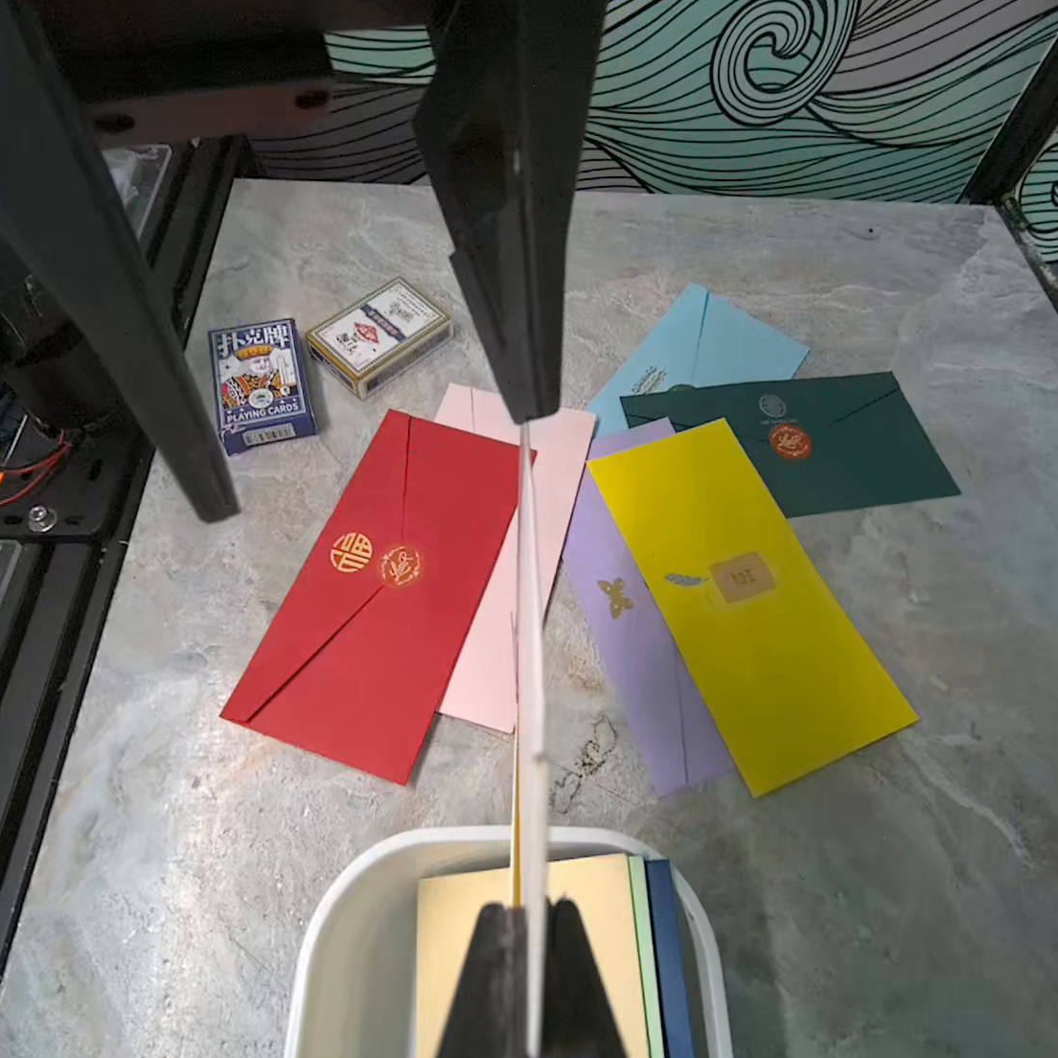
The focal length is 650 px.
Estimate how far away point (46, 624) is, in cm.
36.9
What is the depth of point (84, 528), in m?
0.387
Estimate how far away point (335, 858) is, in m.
0.322
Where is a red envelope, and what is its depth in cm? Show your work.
Pixel: (378, 594)
Endpoints: (313, 753), (445, 425)
Apparent size = √((445 - 313)² + (753 - 425)²) = 354 px
Real size ≈ 21.6 cm
Depth = focal length × real size / apparent size = 650 × 21.6 / 354 = 39.7 cm
